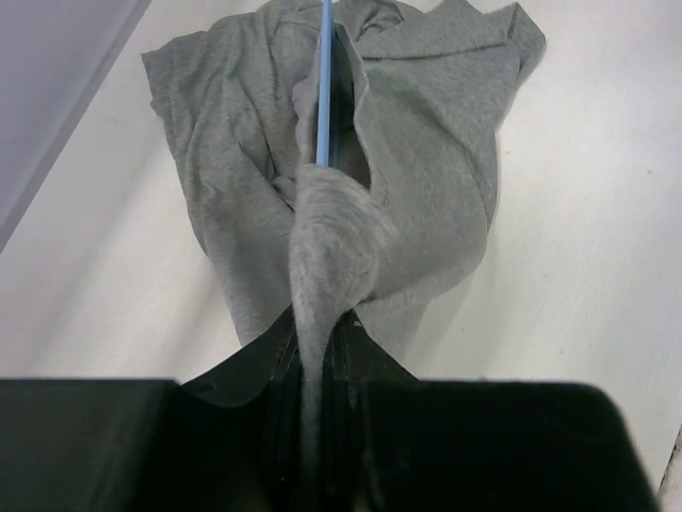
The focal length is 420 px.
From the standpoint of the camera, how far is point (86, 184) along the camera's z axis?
482mm

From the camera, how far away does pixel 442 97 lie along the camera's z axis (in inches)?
16.19

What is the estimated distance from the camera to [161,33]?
511mm

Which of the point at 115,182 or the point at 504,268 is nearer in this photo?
the point at 504,268

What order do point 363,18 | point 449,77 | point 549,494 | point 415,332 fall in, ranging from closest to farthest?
point 549,494, point 415,332, point 449,77, point 363,18

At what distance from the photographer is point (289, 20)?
45.6 cm

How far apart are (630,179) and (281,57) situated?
37.5 cm

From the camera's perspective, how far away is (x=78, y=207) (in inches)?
18.80

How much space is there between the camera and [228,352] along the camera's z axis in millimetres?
418

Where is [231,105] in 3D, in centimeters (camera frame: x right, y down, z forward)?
(-11.3, -17.0, 44.8)

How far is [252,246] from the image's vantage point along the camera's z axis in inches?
16.39

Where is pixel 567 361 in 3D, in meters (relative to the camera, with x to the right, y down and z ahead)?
(0.207, 0.088, 0.371)

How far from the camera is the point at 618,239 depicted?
15.17 inches

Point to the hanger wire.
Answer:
(325,85)

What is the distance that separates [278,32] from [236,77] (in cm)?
6.8

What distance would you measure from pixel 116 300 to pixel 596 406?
48.9 centimetres

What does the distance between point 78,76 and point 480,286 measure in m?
0.539

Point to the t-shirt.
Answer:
(331, 245)

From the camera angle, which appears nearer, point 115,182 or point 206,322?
point 206,322
